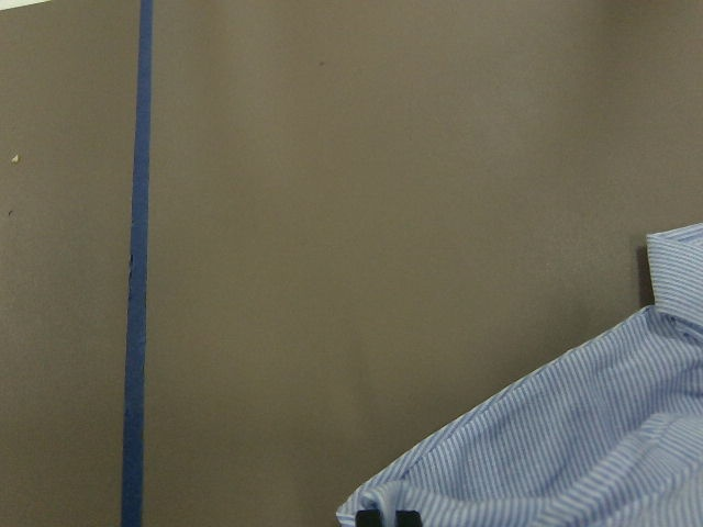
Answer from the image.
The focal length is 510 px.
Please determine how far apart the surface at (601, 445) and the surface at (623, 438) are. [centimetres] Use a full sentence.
The distance separating the surface at (601, 445) and the surface at (623, 438) is roughly 1.0 centimeters.
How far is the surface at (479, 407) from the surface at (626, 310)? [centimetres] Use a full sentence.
The direct distance between the surface at (479, 407) and the surface at (626, 310) works out to 9.3 centimeters.
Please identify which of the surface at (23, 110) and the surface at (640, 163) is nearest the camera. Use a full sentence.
In the depth comparison of the surface at (23, 110) and the surface at (640, 163), the closer one is the surface at (640, 163).
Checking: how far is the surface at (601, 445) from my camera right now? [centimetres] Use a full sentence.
Measured from the camera, the surface at (601, 445) is 21.3 centimeters away.
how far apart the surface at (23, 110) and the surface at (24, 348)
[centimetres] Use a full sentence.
The distance separating the surface at (23, 110) and the surface at (24, 348) is roughly 17.2 centimeters.
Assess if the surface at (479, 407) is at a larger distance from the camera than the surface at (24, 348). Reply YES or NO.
NO
